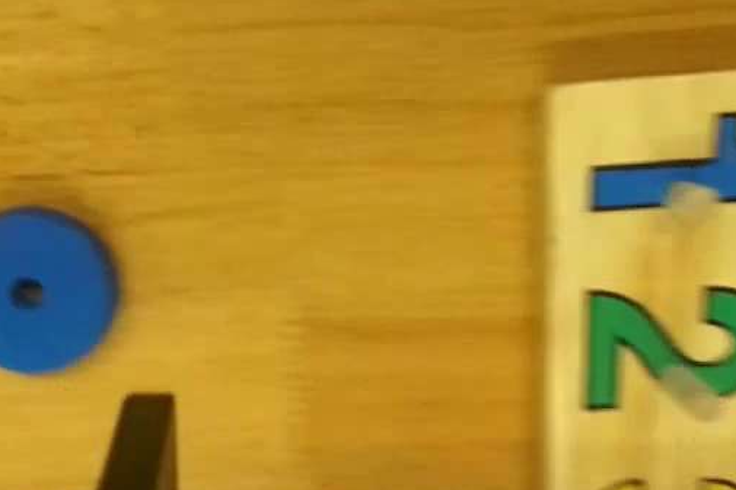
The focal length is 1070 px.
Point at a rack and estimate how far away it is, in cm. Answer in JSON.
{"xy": [675, 257], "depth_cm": 24.3}
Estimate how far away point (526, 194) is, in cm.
24.3
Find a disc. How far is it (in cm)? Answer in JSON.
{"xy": [29, 331], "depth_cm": 24.6}
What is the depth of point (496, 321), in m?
0.250
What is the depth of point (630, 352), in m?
0.249
